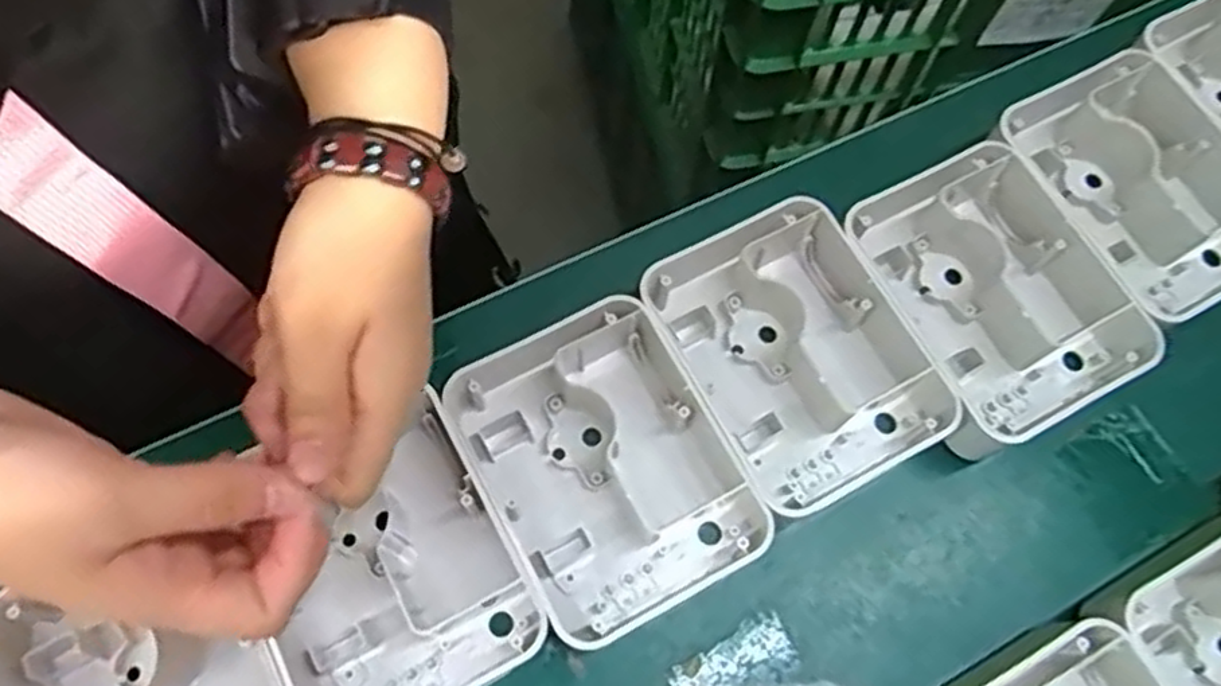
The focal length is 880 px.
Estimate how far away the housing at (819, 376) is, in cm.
40.5
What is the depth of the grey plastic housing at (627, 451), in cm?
38.5
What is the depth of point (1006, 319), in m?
0.393
